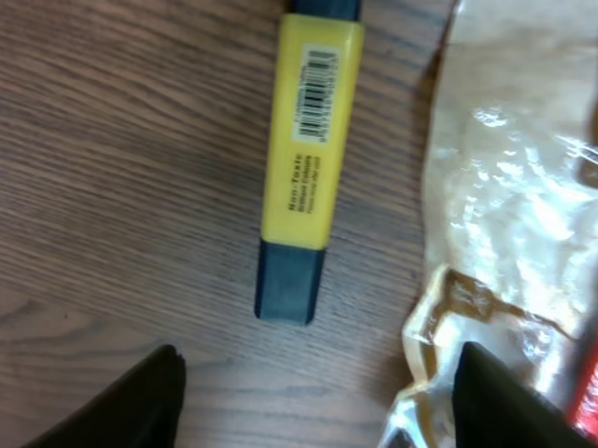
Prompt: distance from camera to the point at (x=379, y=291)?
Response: It's 16.7 centimeters away.

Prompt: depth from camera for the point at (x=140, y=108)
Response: Looks like 14.9 centimeters.

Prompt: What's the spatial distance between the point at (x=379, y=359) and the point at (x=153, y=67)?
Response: Roughly 14.9 centimeters in a straight line.

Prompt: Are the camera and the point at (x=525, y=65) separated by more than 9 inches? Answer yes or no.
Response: No

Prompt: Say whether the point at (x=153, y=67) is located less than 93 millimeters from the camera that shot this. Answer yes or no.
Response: No

